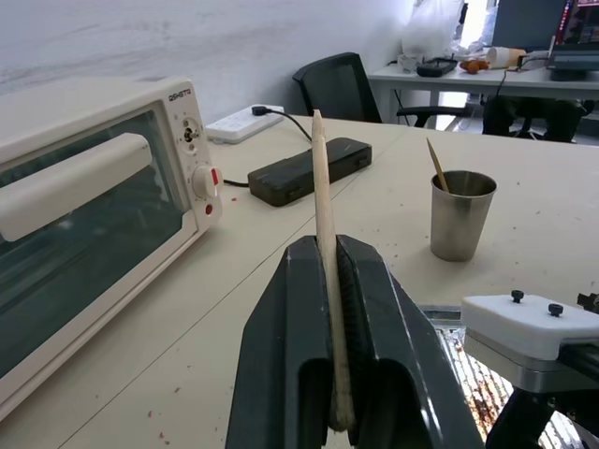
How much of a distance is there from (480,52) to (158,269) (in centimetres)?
169.9

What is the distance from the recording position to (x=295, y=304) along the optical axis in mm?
67

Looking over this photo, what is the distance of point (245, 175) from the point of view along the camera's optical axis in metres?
0.643

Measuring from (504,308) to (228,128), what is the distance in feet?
2.395

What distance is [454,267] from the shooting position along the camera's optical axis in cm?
39.0

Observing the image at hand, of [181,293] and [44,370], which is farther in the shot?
[181,293]

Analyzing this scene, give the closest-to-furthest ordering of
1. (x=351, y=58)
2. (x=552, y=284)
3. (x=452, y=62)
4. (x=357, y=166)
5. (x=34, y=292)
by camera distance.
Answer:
(x=34, y=292)
(x=552, y=284)
(x=357, y=166)
(x=351, y=58)
(x=452, y=62)

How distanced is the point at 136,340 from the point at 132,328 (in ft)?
0.055

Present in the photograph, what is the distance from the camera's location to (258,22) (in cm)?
91.5

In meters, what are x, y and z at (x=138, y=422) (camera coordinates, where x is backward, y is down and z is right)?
(-0.268, 0.145, -0.118)

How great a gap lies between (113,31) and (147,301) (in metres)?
0.533

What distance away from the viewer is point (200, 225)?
1.392ft

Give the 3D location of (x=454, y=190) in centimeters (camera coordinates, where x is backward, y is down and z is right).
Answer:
(-39.0, -3.7, 16.6)

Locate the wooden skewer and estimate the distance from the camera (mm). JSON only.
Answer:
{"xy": [323, 235], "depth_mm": 94}

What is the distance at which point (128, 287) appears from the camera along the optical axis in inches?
13.50

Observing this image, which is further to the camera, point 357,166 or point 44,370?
point 357,166

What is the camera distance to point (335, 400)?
0.067m

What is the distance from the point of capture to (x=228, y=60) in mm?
862
